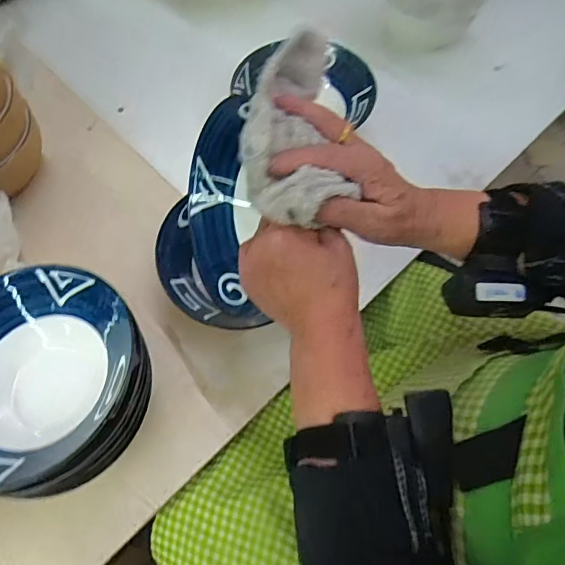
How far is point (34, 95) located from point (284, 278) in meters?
0.637

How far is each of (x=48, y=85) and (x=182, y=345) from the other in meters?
0.513

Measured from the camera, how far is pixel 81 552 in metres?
0.455

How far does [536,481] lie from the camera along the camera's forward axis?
0.762 ft

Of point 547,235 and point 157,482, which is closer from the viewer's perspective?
point 547,235

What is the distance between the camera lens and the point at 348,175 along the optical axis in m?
0.317

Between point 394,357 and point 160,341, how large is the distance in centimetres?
27.3

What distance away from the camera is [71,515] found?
463 mm

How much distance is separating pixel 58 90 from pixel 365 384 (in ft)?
2.272

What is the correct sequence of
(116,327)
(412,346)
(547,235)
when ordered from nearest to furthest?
(547,235), (116,327), (412,346)

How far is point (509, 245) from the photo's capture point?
362 mm

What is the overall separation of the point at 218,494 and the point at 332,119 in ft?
1.227

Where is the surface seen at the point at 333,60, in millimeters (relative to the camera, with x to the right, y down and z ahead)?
(71, -309, 638)

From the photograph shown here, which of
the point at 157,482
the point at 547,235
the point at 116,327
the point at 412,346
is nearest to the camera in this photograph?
the point at 547,235

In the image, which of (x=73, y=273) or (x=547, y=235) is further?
(x=73, y=273)

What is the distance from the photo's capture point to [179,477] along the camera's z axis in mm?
489

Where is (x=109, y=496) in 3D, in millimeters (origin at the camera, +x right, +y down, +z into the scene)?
(-173, 213, 468)

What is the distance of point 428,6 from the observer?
64.7 cm

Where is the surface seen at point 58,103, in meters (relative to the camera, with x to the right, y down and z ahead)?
(-0.348, -0.278, 0.696)

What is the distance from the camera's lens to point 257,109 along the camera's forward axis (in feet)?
0.955

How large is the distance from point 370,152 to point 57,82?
0.632 metres

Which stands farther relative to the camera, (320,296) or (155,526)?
(155,526)

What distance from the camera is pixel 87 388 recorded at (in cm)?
45.4
